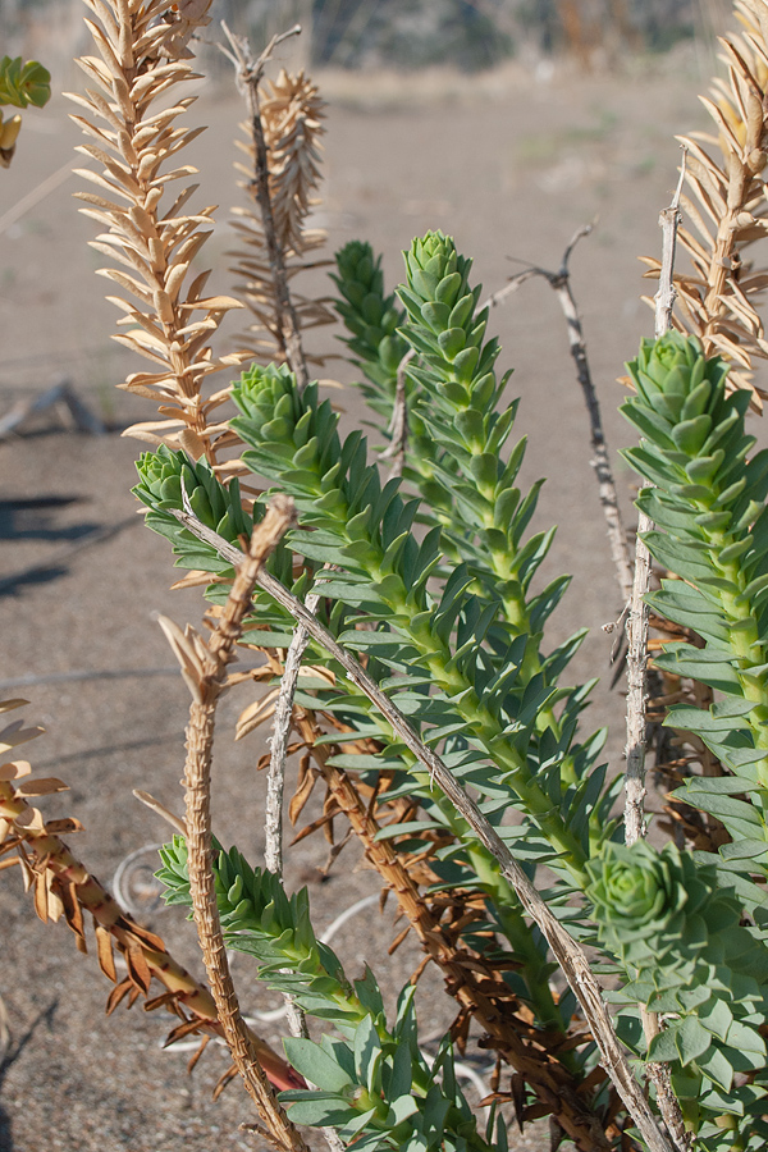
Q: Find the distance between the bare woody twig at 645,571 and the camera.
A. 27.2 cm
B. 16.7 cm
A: A
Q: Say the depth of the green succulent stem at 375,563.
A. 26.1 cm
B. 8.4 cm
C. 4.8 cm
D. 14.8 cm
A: A
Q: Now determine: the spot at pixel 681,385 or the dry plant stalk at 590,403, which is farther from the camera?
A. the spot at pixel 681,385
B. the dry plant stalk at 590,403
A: B
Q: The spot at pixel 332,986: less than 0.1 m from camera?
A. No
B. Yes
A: A
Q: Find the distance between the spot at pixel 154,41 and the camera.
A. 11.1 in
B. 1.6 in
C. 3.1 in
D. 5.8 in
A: A
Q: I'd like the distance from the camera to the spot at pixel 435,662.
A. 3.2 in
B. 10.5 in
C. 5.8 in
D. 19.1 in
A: B
